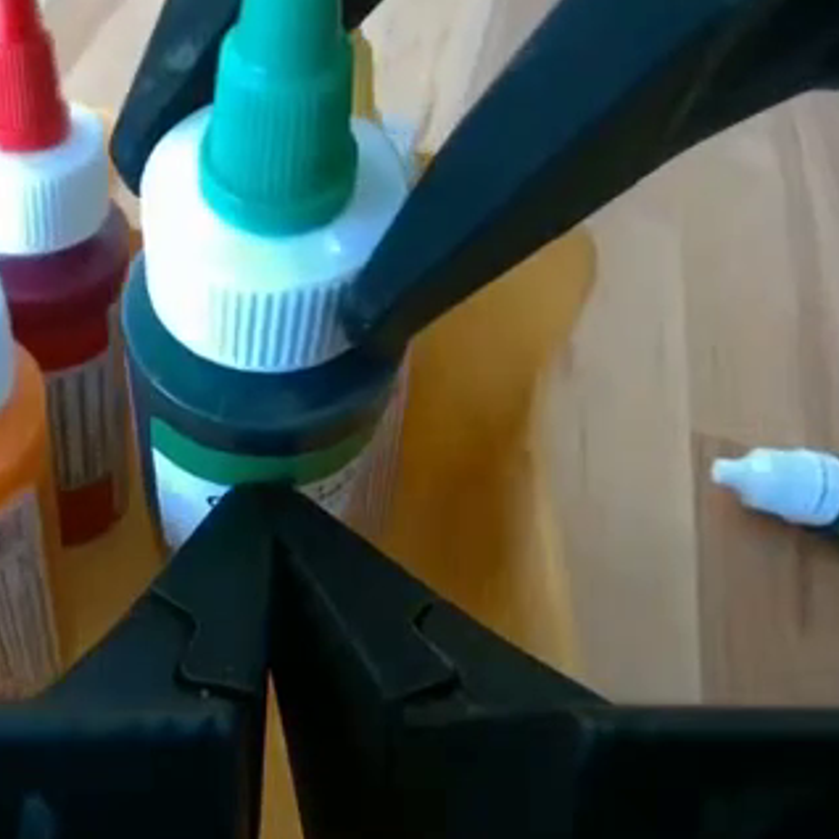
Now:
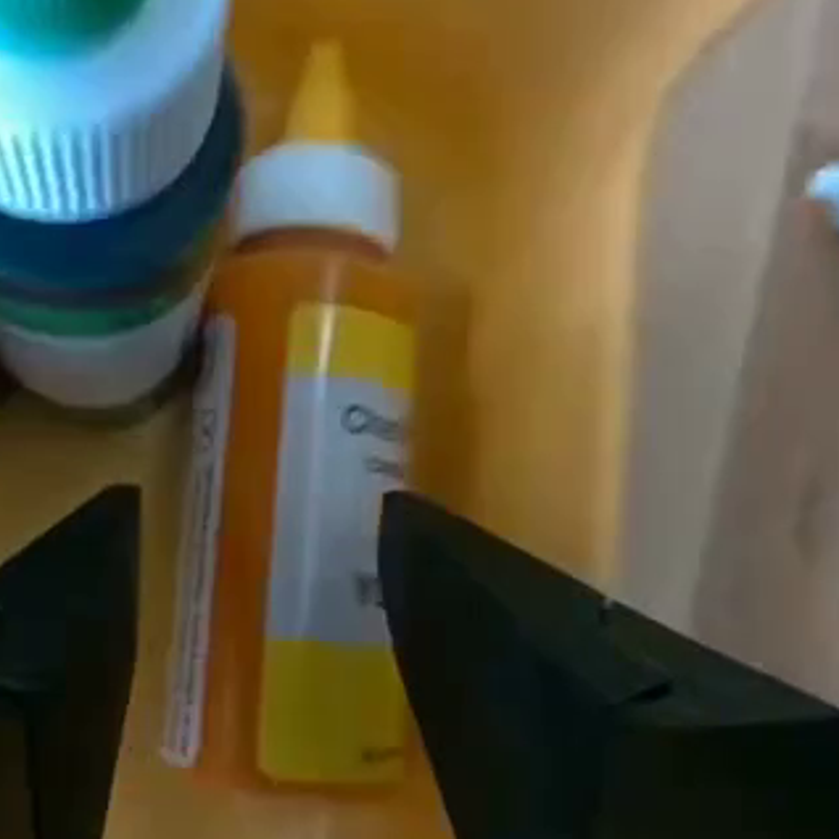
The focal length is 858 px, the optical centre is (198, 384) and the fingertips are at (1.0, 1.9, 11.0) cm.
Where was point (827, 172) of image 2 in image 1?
[719, 463]
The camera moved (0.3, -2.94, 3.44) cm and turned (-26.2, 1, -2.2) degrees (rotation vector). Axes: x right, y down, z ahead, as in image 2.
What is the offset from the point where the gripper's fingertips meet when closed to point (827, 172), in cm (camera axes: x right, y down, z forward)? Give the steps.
Match in image 1: (719, 463)
Lens distortion: small
Corrected for the turn = (719, 463) rotated by (26.2, -1, 2.2) degrees = (733, 79)
Disparity in x = 733 - 827 = -94 px
Pixels from centre = 733 - 198 = 535 px
Depth = (focal length × move right - pixels from centre × move ahead) / disparity = (858 × 0.3 - 535 × 3.44) / (-94) = (257.4 - 1840.4) / (-94) = -1583 / (-94) = 16.8 cm
Right of the camera ≈ 12.5 cm
Down from the camera ≈ -4.2 cm
Offset = (right, down, depth) - fingertips = (12.5, -4.2, 16.8) - (1.0, 1.9, 11.0) = (11.5, -6.1, 5.8) cm
Between the fingers? no
